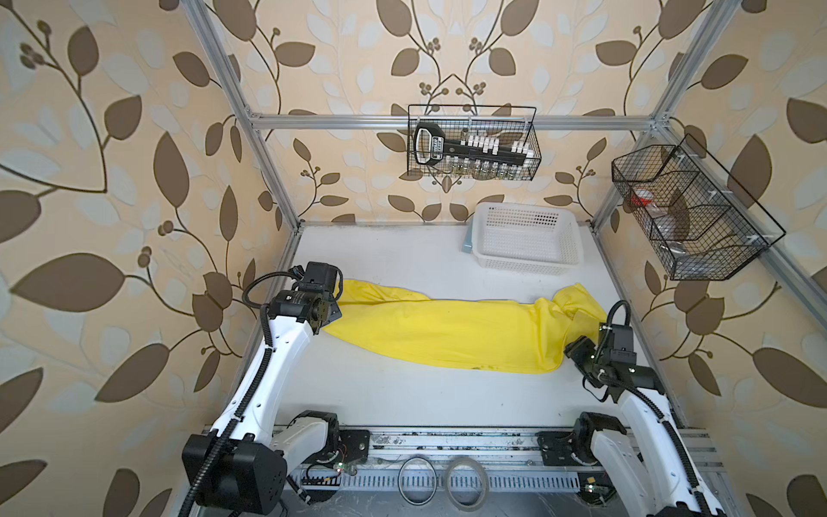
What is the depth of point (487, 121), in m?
0.92
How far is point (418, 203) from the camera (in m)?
1.19
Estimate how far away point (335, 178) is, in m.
1.11
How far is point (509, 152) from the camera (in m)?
0.84
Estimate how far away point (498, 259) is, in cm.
102.8
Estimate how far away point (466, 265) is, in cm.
112.0
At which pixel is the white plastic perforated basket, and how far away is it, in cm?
(505, 237), 119.0 cm
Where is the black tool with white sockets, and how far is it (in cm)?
(431, 144), 86.3 cm
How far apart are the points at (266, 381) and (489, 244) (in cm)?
88.3
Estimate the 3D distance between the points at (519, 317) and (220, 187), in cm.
90.6
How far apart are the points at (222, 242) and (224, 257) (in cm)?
4.1
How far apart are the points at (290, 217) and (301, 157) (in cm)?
26.6
